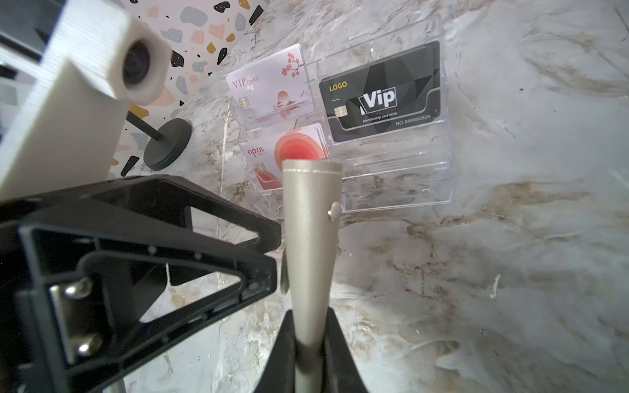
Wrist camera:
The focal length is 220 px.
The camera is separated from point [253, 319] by 22.7cm.
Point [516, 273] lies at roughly 16.1cm from the camera.
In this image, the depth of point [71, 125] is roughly 9.0cm.
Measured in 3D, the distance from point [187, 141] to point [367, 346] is 44.1cm.
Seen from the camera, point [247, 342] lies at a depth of 21.9cm.
